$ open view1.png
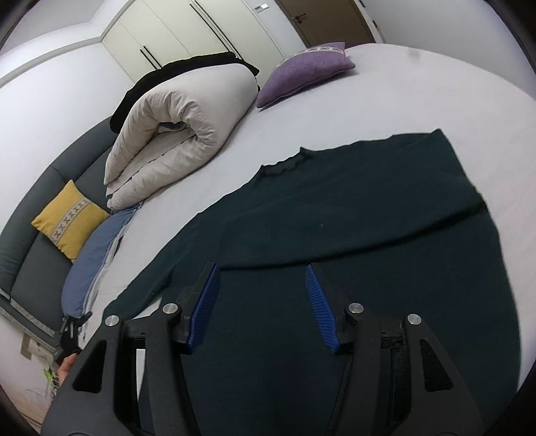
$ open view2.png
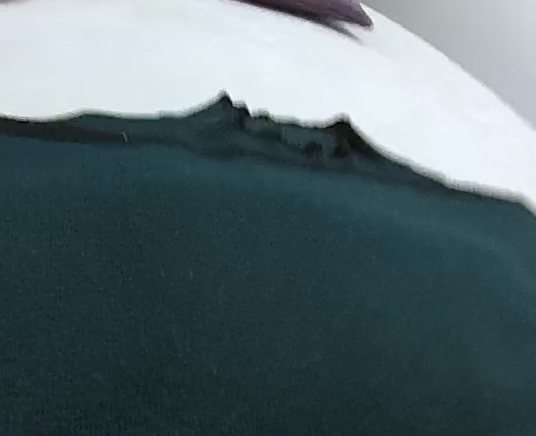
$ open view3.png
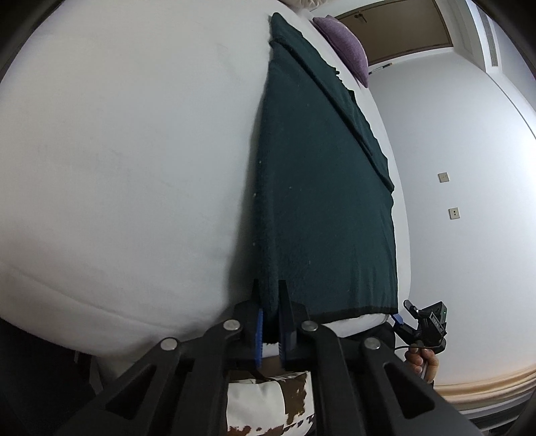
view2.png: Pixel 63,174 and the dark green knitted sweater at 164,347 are 9cm apart.
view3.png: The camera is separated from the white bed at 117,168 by 7cm.
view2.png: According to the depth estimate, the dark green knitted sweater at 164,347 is 13cm from the camera.
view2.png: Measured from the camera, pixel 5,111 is 25cm away.
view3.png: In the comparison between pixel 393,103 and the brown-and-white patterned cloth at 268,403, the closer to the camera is the brown-and-white patterned cloth at 268,403.
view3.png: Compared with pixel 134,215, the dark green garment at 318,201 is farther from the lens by 11cm.
